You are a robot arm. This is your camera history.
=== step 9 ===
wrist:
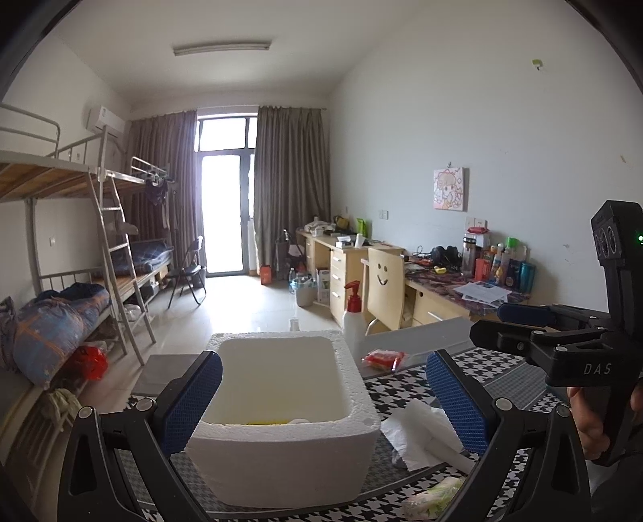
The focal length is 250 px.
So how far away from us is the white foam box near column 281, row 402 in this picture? About 1.1 feet
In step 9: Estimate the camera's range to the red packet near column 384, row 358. About 1.6 feet
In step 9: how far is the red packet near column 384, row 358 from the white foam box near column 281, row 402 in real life About 0.8 feet
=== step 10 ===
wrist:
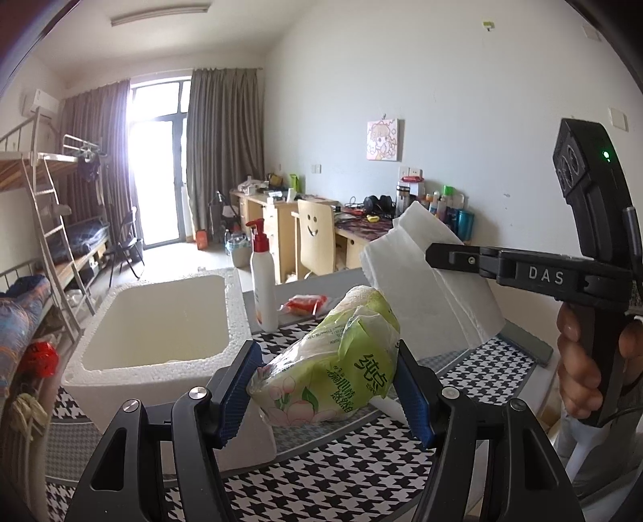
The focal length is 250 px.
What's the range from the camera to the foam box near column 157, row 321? About 0.9 feet
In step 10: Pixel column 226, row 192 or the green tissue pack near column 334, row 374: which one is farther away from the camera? Pixel column 226, row 192
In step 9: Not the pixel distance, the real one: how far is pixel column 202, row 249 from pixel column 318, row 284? About 6.9 feet
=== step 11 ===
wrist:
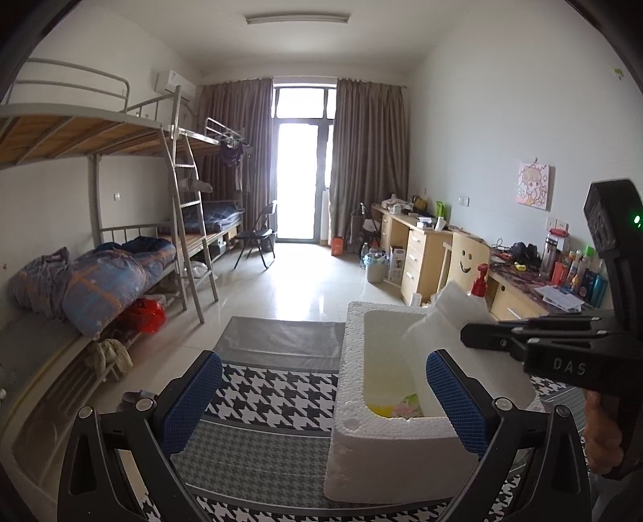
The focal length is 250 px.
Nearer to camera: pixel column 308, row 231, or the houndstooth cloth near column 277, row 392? The houndstooth cloth near column 277, row 392
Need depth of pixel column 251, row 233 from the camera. About 9.6 feet
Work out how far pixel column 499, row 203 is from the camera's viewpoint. About 5.0 feet
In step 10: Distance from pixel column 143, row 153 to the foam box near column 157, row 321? About 12.7 feet
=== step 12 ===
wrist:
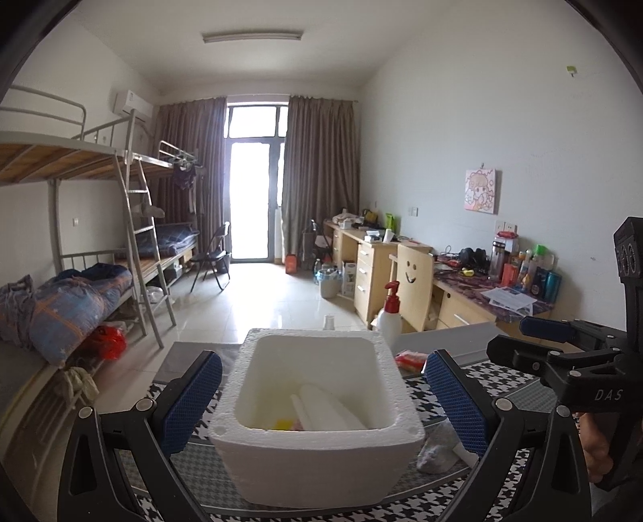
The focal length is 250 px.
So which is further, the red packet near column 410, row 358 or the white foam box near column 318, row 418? The red packet
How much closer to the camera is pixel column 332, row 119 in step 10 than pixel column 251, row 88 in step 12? 3.4 feet
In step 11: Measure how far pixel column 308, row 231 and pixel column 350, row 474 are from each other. About 12.9 feet
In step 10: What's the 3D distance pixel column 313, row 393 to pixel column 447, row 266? About 0.4 feet
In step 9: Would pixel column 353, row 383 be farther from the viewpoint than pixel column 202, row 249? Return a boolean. False
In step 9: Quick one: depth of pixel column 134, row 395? About 1.1 feet
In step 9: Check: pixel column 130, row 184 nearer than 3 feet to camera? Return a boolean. False
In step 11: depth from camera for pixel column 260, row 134 About 10.4 feet
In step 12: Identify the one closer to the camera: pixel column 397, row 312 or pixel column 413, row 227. Pixel column 397, row 312
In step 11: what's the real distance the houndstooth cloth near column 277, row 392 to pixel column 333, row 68 About 13.9 feet
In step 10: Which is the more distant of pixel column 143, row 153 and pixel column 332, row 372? Pixel column 143, row 153
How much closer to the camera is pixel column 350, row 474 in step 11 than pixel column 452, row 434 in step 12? 0.5 feet
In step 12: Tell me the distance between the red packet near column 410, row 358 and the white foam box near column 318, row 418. About 1.0 feet
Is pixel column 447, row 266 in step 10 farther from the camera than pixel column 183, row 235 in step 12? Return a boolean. False
